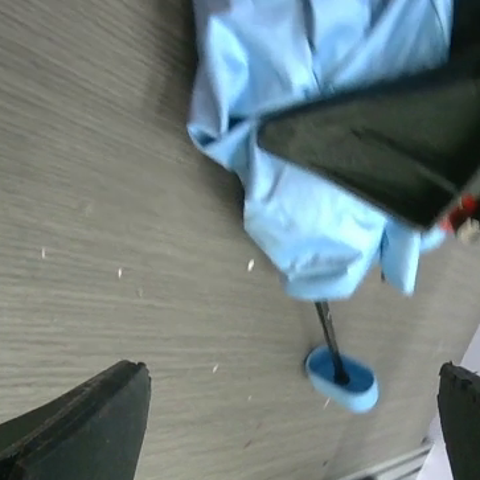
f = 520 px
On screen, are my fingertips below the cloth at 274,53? Yes.
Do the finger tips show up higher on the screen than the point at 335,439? Yes.
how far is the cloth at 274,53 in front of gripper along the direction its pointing Approximately 98 mm.
